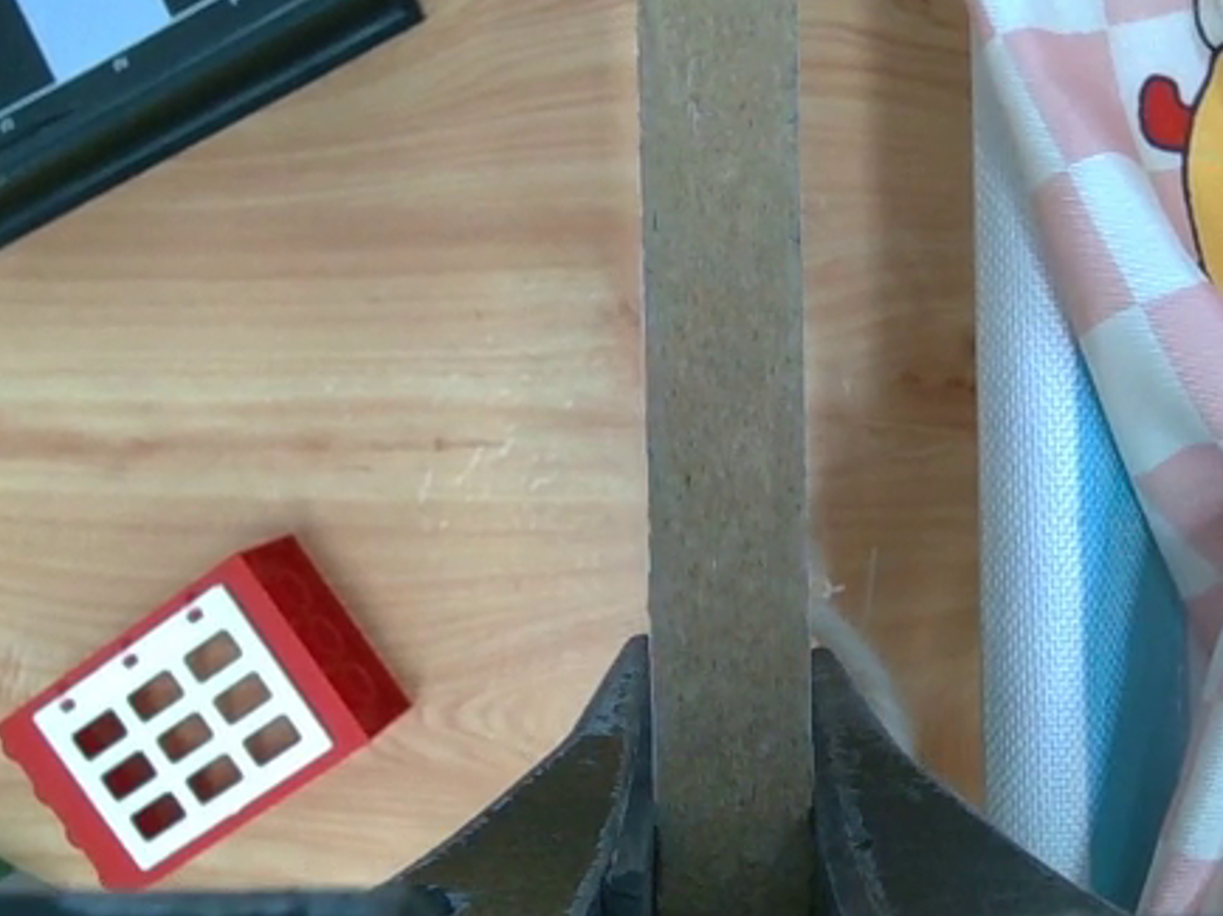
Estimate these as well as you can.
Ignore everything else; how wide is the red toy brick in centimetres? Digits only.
6.2
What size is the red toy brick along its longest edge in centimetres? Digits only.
10.0
